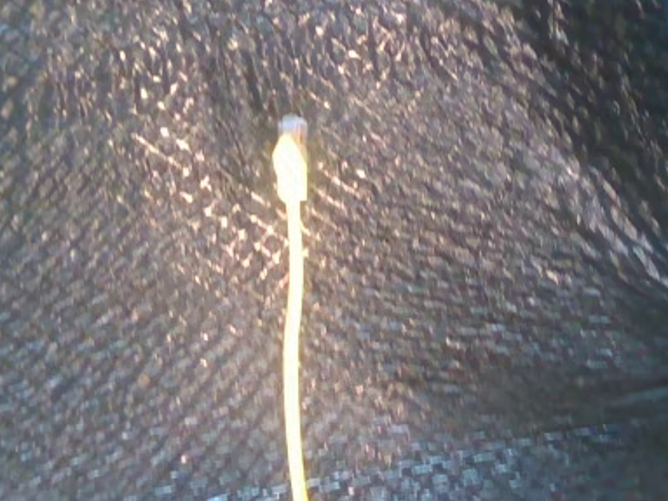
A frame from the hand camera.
How far is the plug at (286, 159) from where the picture was taken? I need it in centimeters.
46.4 cm.
How far is the spot at pixel (98, 475) from me, looking through this camera? I need it in centimeters.
It's 42.6 cm away.
Need depth of the spot at pixel (546, 189) from the camera. I need it in centimeters.
Roughly 46.9 cm from the viewpoint.
